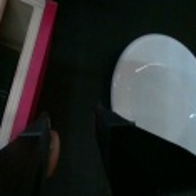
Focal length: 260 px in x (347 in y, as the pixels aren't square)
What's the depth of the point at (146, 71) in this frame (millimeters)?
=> 259 millimeters
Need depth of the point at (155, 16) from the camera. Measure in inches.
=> 10.9 inches
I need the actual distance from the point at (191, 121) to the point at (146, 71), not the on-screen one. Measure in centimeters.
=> 5.4 centimeters
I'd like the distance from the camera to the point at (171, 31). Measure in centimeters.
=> 27.9 centimeters
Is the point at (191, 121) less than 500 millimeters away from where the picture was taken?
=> yes
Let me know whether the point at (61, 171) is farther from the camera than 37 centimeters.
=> no
